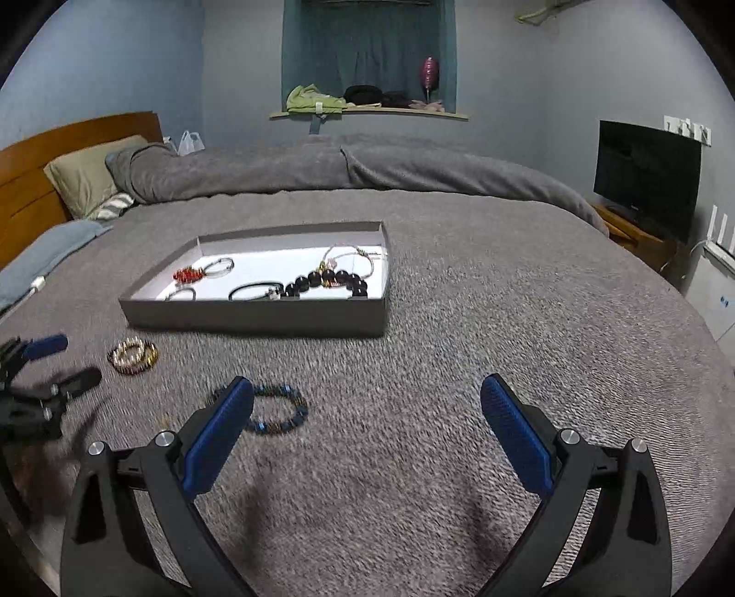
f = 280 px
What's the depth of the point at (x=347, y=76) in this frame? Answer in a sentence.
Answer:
From where the picture was taken, the point at (x=347, y=76) is about 212.6 cm away.
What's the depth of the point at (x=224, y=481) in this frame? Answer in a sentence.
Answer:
From where the picture was taken, the point at (x=224, y=481) is about 11.8 cm away.
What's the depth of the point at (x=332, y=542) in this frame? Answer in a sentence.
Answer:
From where the picture was taken, the point at (x=332, y=542) is about 10.2 cm away.
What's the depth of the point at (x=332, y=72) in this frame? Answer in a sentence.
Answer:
From where the picture was taken, the point at (x=332, y=72) is about 209.4 cm away.
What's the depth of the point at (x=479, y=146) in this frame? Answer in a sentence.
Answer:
From where the picture was taken, the point at (x=479, y=146) is about 196.9 cm away.
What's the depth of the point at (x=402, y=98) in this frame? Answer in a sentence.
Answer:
From where the picture was taken, the point at (x=402, y=98) is about 204.3 cm away.
